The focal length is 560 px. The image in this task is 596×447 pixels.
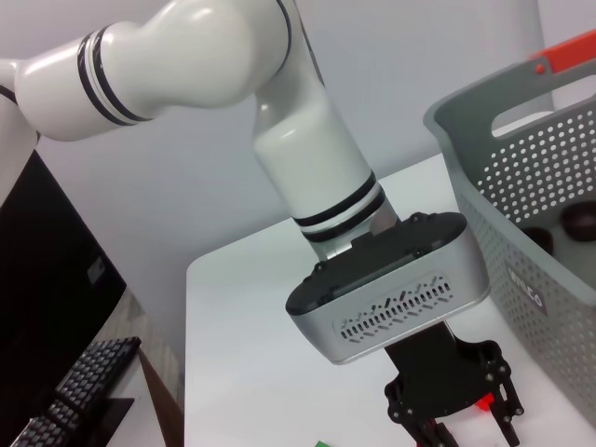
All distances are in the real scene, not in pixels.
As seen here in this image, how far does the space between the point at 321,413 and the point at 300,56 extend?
0.321m

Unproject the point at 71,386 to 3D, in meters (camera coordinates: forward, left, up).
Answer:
(1.019, 0.415, -0.284)

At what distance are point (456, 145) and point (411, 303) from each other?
25.5 centimetres

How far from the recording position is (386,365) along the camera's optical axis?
21.18 inches

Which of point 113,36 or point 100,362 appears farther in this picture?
point 100,362

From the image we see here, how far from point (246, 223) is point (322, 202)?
1.644 feet

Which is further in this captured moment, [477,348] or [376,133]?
[376,133]

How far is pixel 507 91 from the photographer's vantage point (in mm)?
532

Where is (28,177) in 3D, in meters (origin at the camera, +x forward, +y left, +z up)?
(0.880, 0.425, 0.077)

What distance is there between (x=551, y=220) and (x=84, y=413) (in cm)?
77.5

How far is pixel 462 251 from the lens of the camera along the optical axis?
315 mm

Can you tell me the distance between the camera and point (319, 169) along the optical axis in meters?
0.378

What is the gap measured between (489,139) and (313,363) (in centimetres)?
28.2

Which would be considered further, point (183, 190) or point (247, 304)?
point (183, 190)

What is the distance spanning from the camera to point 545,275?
1.168 ft

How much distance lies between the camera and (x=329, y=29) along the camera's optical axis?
0.746 metres

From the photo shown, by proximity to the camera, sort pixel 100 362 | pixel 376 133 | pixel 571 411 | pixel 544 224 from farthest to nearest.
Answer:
pixel 100 362 > pixel 376 133 > pixel 544 224 > pixel 571 411

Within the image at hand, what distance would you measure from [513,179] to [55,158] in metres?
0.595

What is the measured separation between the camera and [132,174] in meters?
0.811

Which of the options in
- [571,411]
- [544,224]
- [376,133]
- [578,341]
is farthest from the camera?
[376,133]

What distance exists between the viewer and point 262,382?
585 millimetres

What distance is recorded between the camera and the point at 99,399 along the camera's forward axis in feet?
3.198

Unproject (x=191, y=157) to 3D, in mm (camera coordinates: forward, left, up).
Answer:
(809, 160, 100)
